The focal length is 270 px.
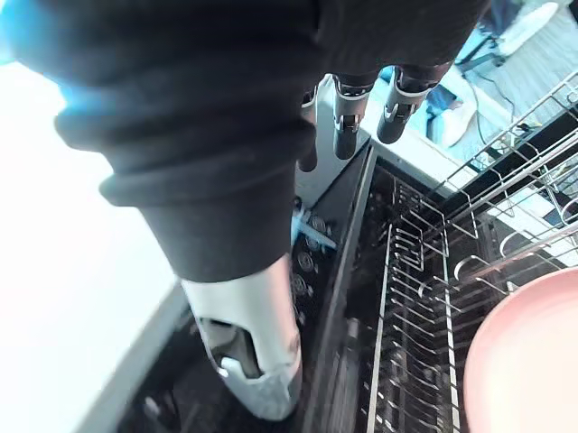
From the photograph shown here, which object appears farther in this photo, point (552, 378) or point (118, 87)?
point (552, 378)

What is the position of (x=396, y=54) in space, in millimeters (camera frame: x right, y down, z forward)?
(27, -40, 64)

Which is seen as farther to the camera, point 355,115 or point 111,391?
point 355,115

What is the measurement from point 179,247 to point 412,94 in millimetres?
122

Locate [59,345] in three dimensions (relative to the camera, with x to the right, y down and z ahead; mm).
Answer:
(-121, 65, 148)

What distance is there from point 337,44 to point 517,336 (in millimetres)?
311

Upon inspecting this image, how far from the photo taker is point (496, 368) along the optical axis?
0.255 metres

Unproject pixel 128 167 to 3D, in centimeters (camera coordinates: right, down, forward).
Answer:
(-2.5, -1.0, 4.5)

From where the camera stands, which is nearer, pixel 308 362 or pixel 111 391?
pixel 111 391

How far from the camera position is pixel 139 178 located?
1.81 inches

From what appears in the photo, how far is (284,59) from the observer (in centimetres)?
4.7

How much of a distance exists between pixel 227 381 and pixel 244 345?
0.053ft

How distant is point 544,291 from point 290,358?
0.919 feet

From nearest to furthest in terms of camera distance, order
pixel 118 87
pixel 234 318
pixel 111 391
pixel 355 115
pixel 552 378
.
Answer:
pixel 118 87
pixel 234 318
pixel 111 391
pixel 355 115
pixel 552 378

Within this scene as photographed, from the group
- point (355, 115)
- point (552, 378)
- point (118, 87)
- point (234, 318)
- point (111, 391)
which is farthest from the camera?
point (552, 378)

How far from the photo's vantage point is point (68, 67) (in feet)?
0.121

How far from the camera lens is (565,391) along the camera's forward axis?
221mm

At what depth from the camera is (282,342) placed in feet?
0.224

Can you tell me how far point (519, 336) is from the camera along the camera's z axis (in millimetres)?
246

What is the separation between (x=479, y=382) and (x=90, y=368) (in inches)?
13.19

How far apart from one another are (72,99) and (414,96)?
0.133m

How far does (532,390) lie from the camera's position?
0.227 meters

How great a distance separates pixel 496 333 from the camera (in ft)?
0.940
